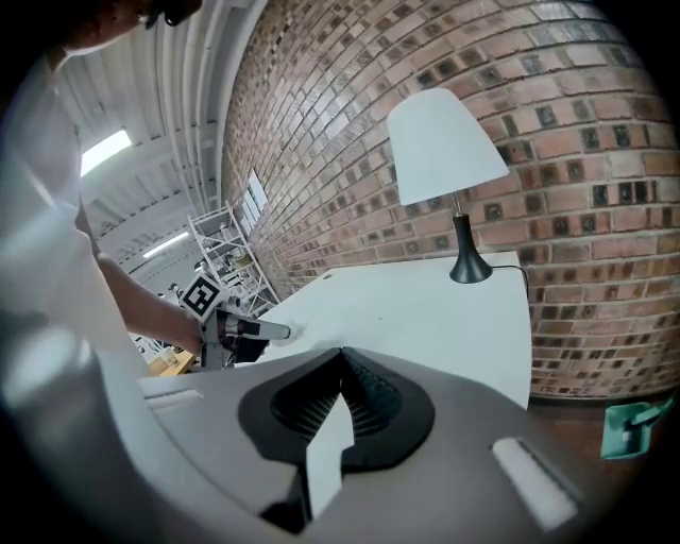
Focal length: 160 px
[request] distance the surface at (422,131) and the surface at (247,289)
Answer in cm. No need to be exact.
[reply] 267
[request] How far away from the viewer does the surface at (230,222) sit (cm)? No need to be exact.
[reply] 210
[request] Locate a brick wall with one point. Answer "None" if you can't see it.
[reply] (350,128)
